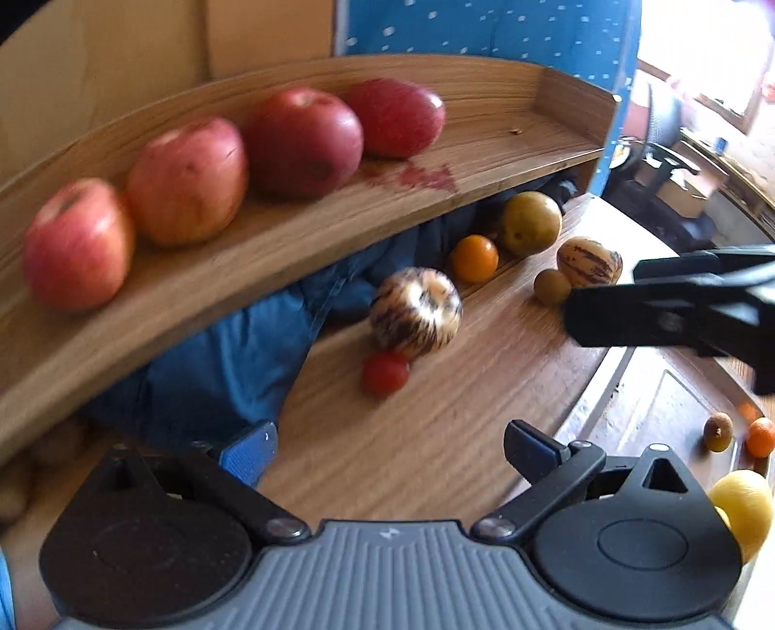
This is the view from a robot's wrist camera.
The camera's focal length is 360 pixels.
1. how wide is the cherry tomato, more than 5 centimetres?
no
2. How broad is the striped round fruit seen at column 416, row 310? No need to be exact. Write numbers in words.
five centimetres
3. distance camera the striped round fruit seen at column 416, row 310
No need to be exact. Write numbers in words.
eighteen centimetres
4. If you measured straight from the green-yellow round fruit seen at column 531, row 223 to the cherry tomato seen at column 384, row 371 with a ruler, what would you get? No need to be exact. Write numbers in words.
sixteen centimetres
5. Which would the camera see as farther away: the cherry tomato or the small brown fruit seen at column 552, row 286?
the small brown fruit
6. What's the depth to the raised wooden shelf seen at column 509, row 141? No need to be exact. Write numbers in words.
twenty-nine centimetres
